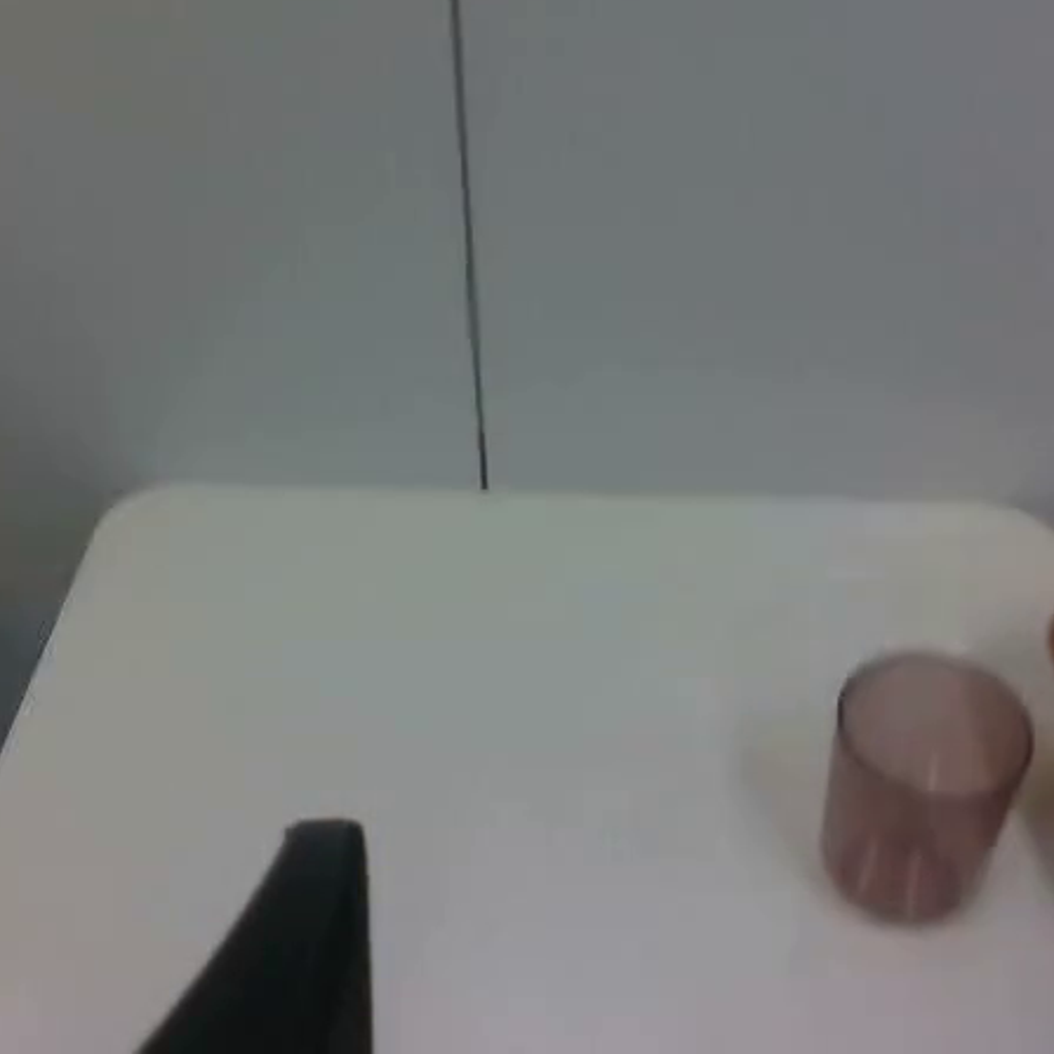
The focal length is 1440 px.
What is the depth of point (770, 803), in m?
0.627
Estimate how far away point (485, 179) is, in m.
0.659
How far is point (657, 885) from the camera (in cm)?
60.1
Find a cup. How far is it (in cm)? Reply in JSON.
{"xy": [930, 758], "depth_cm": 57.2}
